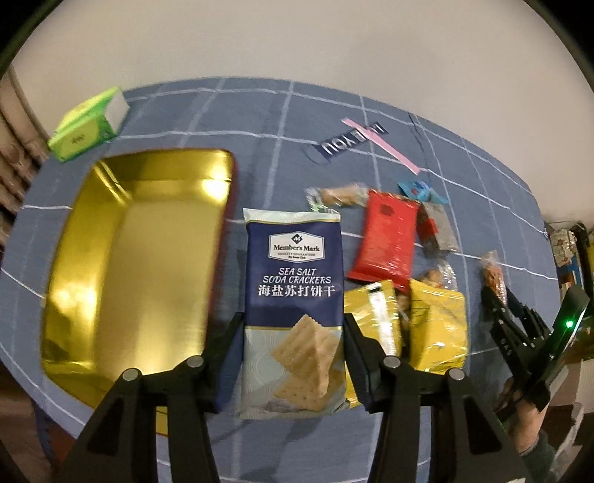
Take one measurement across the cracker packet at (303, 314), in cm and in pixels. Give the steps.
True span ≈ 4.9 cm
Endpoints: (245, 313), (343, 316)
Span in the image = √((343 - 245)² + (316 - 313)²) = 98 px
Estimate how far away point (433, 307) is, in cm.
16.7
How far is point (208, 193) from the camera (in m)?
0.22
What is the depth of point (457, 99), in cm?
27.6
